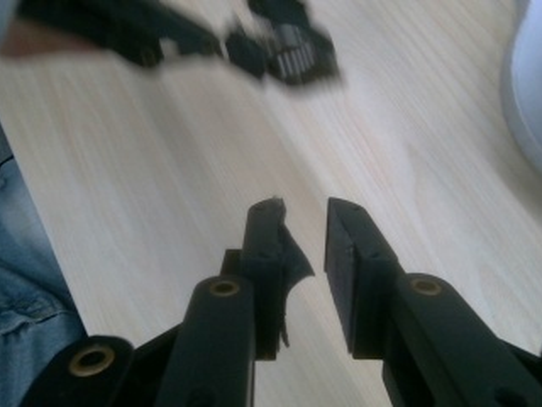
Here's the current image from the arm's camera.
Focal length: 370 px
Prompt: Which is further into the scene, the surface at (414, 256) or the surface at (24, 136)?
Response: The surface at (24, 136).

Prompt: Which one's nearer, the surface at (424, 284) or the surface at (341, 385)?
Response: The surface at (424, 284).

Prompt: What's the distance to the surface at (107, 306) from the camera position?
Response: Approximately 262 mm.

Prompt: How far does the camera sit from the surface at (288, 41)?
Response: Approximately 144 mm.

Prompt: Check whether the distance from the camera to the surface at (446, 124) exceeds 400 mm. Yes or no?
Response: No.

